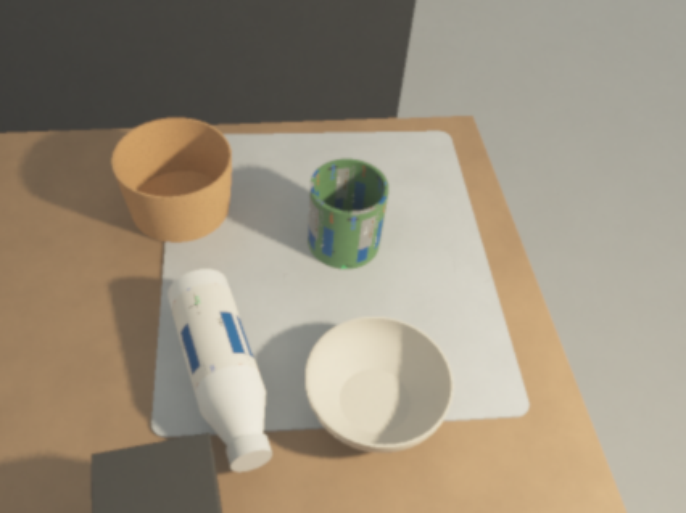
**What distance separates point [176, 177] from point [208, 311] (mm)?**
204 mm

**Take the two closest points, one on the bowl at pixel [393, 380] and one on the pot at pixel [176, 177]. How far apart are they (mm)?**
165 mm

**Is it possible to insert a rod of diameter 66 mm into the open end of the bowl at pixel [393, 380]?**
yes

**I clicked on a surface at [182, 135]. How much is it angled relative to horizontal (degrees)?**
85 deg

